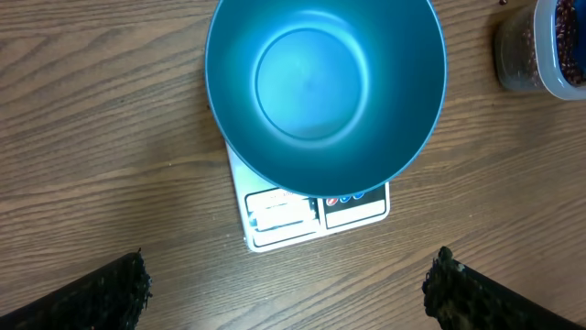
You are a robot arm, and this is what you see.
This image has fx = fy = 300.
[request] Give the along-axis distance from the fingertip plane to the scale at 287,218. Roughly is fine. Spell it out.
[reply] one hundred sixty-four millimetres
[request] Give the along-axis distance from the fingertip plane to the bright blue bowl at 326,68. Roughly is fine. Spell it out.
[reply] two hundred two millimetres
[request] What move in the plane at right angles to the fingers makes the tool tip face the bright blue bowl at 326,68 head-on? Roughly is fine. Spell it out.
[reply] twenty-nine millimetres to the right, thirty-four millimetres up
